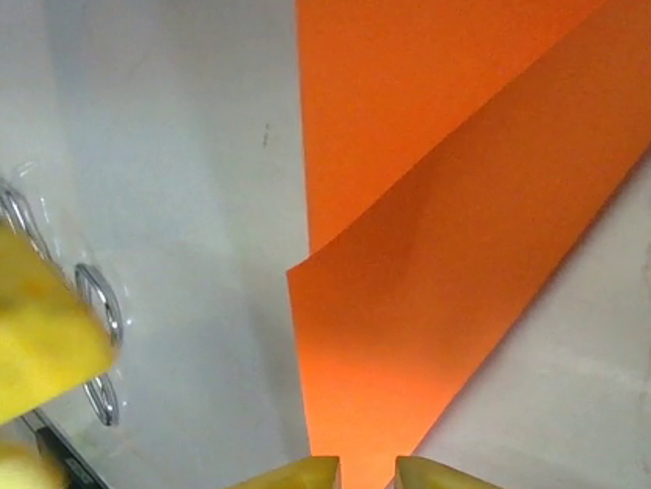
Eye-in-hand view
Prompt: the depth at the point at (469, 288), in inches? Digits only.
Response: 5.1

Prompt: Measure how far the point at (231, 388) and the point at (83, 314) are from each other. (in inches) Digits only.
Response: 4.8

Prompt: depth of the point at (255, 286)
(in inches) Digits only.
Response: 7.9

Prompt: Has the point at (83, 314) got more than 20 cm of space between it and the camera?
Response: No

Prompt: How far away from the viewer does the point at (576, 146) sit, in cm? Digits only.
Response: 10.4

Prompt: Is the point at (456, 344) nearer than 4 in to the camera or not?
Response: No

